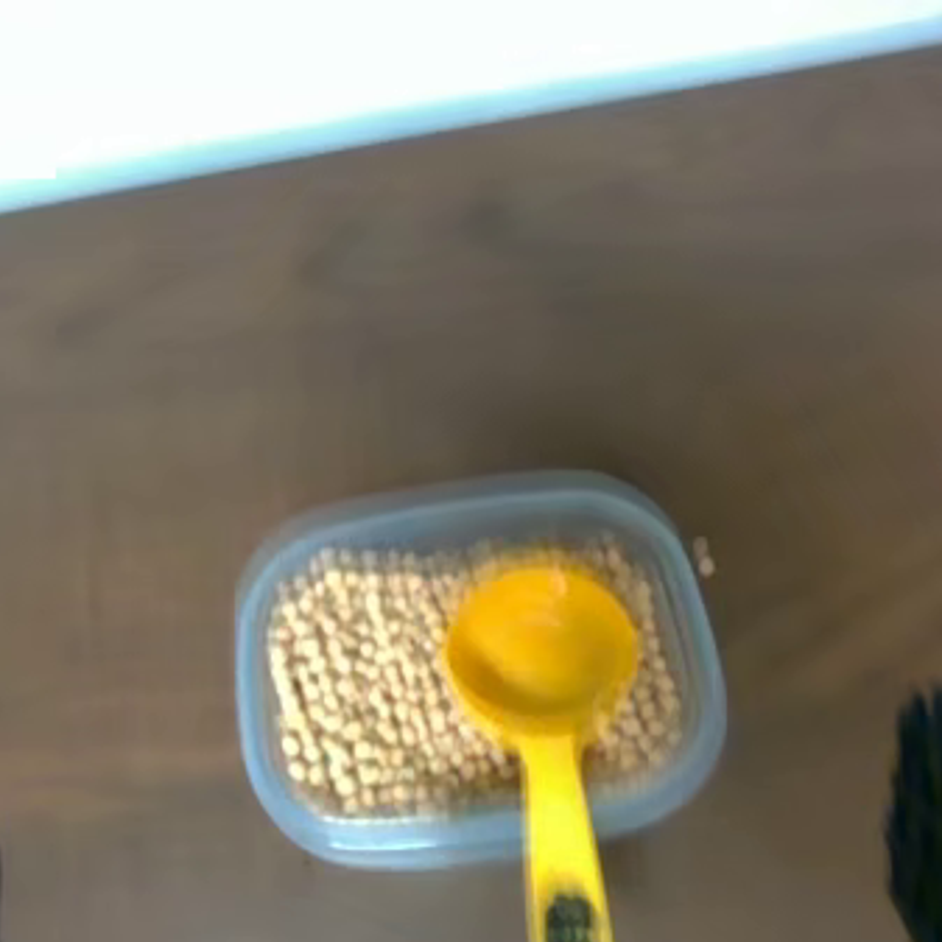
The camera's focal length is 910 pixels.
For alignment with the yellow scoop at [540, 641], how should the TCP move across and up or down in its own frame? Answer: Right 1.9 in and down 4.3 in
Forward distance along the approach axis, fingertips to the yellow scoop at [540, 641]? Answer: ~7.9 in
